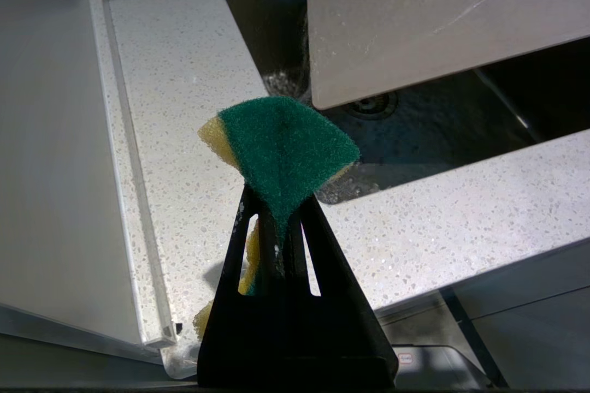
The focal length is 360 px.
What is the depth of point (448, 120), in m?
0.656
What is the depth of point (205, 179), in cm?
35.0
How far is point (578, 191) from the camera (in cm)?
32.3
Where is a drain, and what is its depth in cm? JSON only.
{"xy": [376, 107], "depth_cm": 67.6}
